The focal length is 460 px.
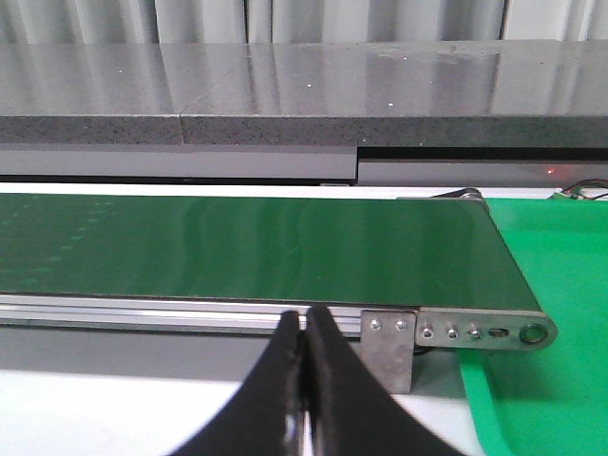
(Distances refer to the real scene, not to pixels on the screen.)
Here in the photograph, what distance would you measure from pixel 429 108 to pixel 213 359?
0.39m

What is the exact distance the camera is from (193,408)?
303mm

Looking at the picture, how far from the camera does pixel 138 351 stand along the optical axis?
34.7 cm

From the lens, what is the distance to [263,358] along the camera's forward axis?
89mm

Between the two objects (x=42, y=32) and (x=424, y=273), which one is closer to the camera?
(x=424, y=273)

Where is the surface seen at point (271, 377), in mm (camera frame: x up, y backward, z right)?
(-28, -82, -6)

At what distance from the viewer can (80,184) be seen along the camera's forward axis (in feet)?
2.05

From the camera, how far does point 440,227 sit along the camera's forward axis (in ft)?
1.19

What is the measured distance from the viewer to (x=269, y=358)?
89 mm

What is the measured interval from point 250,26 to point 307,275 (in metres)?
0.89

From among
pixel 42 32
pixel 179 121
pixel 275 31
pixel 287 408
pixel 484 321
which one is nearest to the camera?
pixel 287 408

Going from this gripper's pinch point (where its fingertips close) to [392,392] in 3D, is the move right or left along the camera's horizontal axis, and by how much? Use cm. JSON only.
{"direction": "right", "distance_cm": 5.5}

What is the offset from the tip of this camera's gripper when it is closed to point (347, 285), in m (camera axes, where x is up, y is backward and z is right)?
(-0.012, -0.184, 0.025)

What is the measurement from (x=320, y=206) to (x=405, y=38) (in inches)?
30.69

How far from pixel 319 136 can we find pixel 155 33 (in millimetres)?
804

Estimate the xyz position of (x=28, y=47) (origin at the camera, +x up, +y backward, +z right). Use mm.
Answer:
(414, -1134, -676)

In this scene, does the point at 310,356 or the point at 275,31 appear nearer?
the point at 310,356

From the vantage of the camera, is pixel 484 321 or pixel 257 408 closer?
pixel 257 408

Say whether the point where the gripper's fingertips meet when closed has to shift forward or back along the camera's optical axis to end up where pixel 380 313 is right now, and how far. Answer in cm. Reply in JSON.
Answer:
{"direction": "forward", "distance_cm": 16.1}

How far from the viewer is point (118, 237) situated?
36.4 cm

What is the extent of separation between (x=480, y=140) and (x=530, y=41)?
59.5 centimetres

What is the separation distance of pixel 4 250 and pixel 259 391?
13.83 inches

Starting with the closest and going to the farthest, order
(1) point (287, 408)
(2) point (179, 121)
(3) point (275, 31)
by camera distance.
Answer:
(1) point (287, 408) < (2) point (179, 121) < (3) point (275, 31)

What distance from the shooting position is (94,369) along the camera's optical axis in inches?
13.17

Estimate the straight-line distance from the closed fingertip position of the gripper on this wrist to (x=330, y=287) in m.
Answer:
0.18

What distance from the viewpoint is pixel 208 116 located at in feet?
1.84

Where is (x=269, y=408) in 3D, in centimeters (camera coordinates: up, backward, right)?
(-3.0, -7.3, -0.6)
